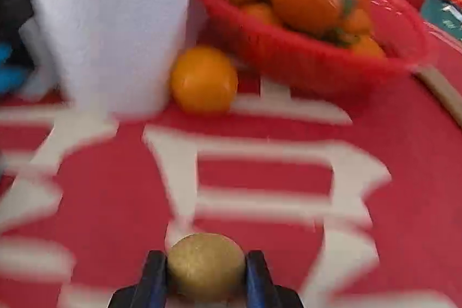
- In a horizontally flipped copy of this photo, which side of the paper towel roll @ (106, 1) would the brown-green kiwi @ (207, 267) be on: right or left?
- Left.
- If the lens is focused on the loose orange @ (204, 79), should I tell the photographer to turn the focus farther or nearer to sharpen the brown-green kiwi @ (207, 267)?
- Nearer.
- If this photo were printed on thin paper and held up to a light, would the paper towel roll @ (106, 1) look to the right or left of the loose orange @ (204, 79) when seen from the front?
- Left.
